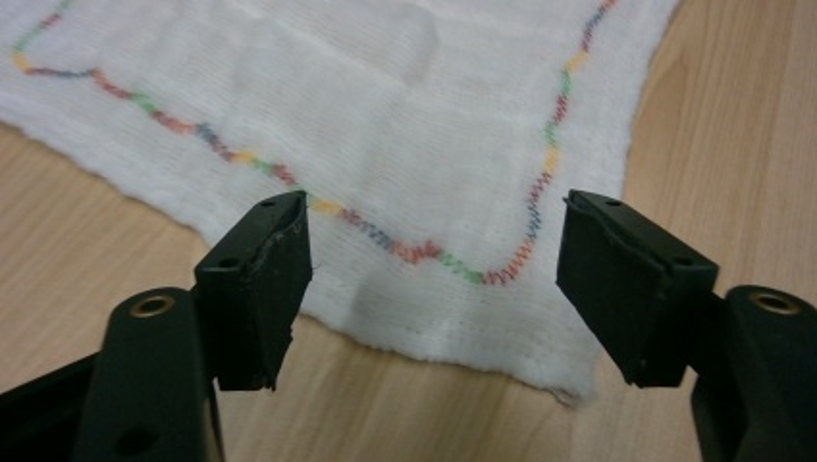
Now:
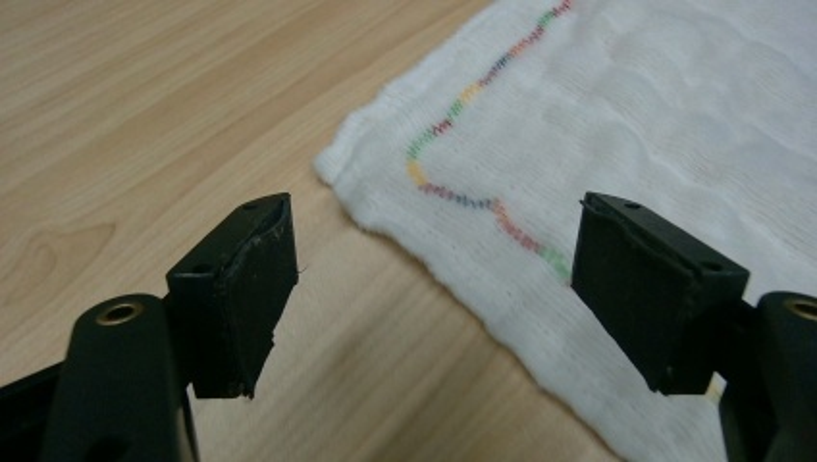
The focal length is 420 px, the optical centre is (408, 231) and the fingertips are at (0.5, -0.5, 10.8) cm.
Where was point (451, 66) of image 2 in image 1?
out of view
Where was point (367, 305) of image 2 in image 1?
out of view
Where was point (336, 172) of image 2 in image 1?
out of view
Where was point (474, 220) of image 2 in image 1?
[74, 87]
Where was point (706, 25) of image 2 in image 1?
out of view
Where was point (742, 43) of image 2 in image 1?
out of view
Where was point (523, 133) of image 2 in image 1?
[122, 8]
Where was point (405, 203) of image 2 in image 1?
[11, 88]
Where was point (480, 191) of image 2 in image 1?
[82, 64]
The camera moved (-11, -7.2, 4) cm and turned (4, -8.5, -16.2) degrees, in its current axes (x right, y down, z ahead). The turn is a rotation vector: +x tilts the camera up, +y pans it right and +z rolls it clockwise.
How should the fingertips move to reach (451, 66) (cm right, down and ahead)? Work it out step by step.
Match in image 1: out of view, so can't triangulate
Depth ≈ 18.0 cm
Right of the camera = (x - centre x) · depth / focal length = (451 - 408) · 18.0 / 420 = 1.8 cm
Down from the camera = (y - centre y) · depth / focal length = (66 - 231) · 18.0 / 420 = -7.1 cm
From the fingertips = (right, down, depth) - fingertips = (1.8, -7.1, 18.0) - (0.5, -0.5, 10.8) = (1.3, -6.6, 7.2) cm
Between the fingers? no
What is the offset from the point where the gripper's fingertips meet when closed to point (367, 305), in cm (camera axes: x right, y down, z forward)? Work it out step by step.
Match in image 1: out of view, so can't triangulate
Depth ≈ 13.1 cm
Right of the camera = (x - centre x) · depth / focal length = (367 - 408) · 13.1 / 420 = -1.3 cm
Down from the camera = (y - centre y) · depth / focal length = (305 - 231) · 13.1 / 420 = 2.3 cm
From the fingertips = (right, down, depth) - fingertips = (-1.3, 2.3, 13.1) - (0.5, -0.5, 10.8) = (-1.8, 2.8, 2.3) cm
Between the fingers? no
